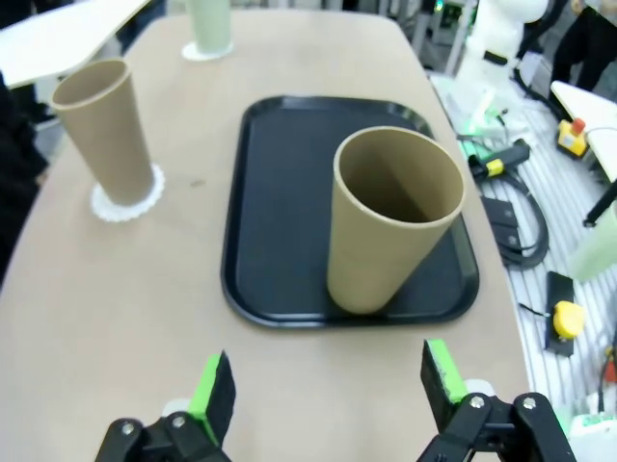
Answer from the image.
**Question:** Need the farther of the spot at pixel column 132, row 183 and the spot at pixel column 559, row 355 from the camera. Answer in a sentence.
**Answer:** Measured from the camera, the farther of the spot at pixel column 132, row 183 and the spot at pixel column 559, row 355 is the spot at pixel column 559, row 355.

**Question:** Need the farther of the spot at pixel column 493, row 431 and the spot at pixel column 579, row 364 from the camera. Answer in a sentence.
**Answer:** Measured from the camera, the farther of the spot at pixel column 493, row 431 and the spot at pixel column 579, row 364 is the spot at pixel column 579, row 364.

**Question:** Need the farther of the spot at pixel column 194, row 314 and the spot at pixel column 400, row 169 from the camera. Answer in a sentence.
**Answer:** Measured from the camera, the farther of the spot at pixel column 194, row 314 and the spot at pixel column 400, row 169 is the spot at pixel column 194, row 314.

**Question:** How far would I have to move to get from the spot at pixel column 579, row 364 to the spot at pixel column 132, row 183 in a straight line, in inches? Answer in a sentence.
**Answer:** From the spot at pixel column 579, row 364 to the spot at pixel column 132, row 183 it is 27.8 inches.

